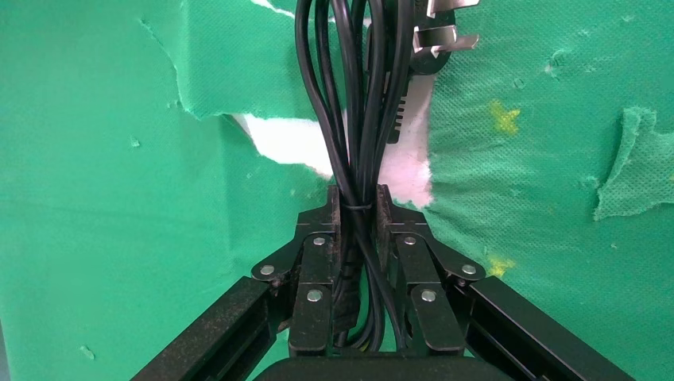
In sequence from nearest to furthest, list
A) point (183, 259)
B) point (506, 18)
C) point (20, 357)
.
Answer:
1. point (506, 18)
2. point (183, 259)
3. point (20, 357)

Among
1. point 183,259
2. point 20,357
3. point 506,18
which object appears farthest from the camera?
point 20,357

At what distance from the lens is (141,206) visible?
0.828 ft

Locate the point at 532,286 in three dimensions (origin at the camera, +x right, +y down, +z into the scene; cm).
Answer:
(10.5, 4.9, 18.5)

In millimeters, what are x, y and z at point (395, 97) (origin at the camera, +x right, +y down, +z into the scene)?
(23, -39, 139)

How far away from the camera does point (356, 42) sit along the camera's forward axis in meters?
0.14

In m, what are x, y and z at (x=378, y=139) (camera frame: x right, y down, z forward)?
(0.017, -0.024, 0.148)

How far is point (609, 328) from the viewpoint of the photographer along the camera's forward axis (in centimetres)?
17.8

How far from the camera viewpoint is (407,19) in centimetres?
12.6

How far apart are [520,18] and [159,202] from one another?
247 mm

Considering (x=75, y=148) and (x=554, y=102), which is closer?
(x=554, y=102)

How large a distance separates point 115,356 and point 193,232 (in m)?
0.16

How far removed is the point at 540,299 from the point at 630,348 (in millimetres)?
48

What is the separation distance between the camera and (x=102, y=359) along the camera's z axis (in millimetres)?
303

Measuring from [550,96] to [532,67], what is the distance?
1.7cm

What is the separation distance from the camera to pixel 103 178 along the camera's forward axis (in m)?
0.26

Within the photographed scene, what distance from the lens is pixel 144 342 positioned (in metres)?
0.28

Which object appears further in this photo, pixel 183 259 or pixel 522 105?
pixel 183 259

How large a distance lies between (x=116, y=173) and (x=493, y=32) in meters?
0.26

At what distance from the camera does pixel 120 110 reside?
240 mm

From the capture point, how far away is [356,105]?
144mm

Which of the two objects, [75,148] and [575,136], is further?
[75,148]

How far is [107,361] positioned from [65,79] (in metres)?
0.24
